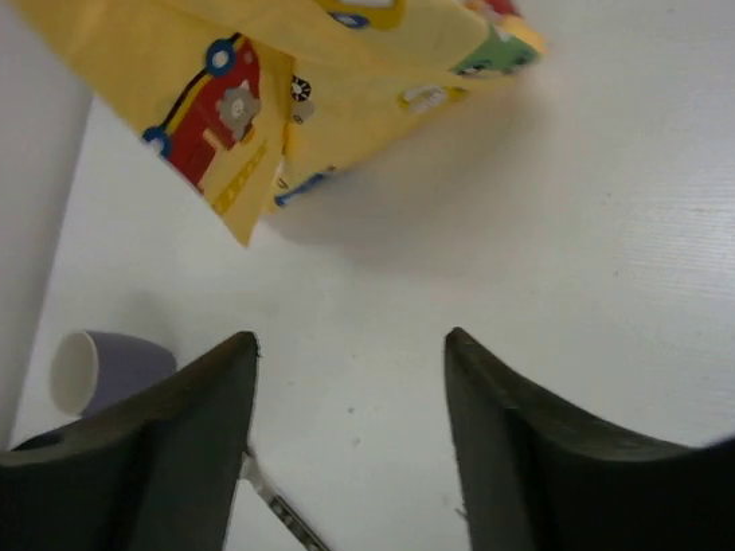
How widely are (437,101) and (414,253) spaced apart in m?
0.128

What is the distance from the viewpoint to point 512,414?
8.5 centimetres

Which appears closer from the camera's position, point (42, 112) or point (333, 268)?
point (333, 268)

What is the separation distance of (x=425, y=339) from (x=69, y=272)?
21.35 inches

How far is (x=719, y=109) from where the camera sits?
1.168ft

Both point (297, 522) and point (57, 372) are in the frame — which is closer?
point (297, 522)

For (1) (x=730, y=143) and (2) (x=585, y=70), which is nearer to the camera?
(1) (x=730, y=143)

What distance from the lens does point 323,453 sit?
472 mm

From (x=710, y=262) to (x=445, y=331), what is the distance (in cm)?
19.1

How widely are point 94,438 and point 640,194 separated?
1.265 feet

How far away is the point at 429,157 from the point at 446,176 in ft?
0.084

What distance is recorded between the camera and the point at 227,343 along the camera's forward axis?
13.0cm

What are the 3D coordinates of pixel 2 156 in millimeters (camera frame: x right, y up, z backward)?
(-497, 162, -713)

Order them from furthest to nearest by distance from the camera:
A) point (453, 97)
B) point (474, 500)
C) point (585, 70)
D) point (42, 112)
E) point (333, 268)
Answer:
point (42, 112) > point (333, 268) > point (453, 97) > point (585, 70) > point (474, 500)

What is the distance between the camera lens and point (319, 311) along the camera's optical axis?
0.500 m

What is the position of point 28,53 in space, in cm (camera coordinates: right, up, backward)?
(-47.0, 30.9, -72.7)

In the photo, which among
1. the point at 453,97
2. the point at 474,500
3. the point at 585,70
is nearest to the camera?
the point at 474,500

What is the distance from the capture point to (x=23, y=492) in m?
0.049

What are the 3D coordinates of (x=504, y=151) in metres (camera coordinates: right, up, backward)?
(0.111, 0.101, -0.430)

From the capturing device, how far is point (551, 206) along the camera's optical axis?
403 mm

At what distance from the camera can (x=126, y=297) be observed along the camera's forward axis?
0.651 metres

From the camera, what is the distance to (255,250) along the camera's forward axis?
55.3 cm

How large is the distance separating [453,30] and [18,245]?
69.8 cm
